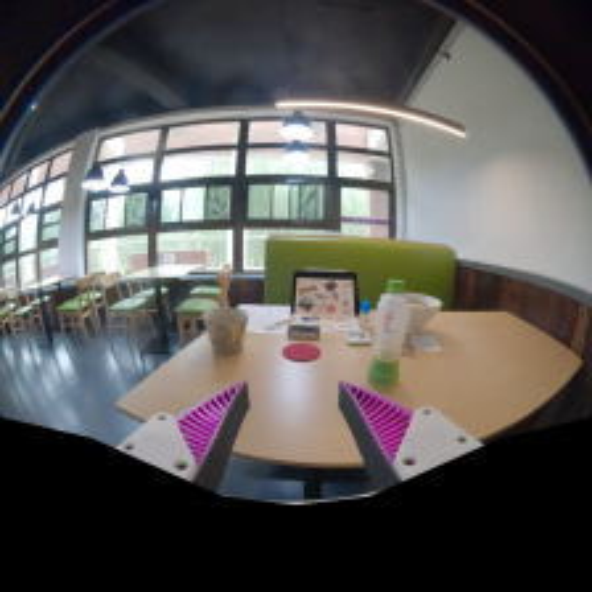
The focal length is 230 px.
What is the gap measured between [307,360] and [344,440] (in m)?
0.239

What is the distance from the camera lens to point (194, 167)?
2806mm

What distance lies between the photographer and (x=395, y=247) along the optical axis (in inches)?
53.20

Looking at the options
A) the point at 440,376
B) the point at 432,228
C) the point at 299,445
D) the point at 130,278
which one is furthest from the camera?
the point at 432,228

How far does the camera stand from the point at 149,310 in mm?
2316

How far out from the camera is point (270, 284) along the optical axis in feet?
4.709

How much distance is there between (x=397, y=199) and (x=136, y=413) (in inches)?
142.61

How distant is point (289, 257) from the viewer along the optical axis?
1.404 m

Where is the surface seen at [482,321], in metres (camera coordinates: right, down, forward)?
(0.755, 0.106, 0.703)

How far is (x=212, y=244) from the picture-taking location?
3174mm

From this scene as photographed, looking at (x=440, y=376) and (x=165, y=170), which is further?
(x=165, y=170)

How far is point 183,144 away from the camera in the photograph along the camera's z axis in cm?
265.0

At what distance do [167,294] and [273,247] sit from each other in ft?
6.790

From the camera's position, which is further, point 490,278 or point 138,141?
point 138,141

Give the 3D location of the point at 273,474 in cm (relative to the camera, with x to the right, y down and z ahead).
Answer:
(-11.9, 93.7, 92.9)

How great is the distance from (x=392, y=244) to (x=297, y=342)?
42.58 inches

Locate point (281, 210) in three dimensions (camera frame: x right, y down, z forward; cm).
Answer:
(-21.1, -121.3, 315.1)

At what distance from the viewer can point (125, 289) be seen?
2.680m

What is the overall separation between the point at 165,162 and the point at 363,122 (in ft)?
10.250

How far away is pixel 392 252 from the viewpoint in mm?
1351

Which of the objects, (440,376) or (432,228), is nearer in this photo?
(440,376)

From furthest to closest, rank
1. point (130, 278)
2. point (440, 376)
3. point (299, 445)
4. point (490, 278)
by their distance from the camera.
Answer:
point (130, 278) → point (490, 278) → point (440, 376) → point (299, 445)

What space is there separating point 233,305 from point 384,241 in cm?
224.0
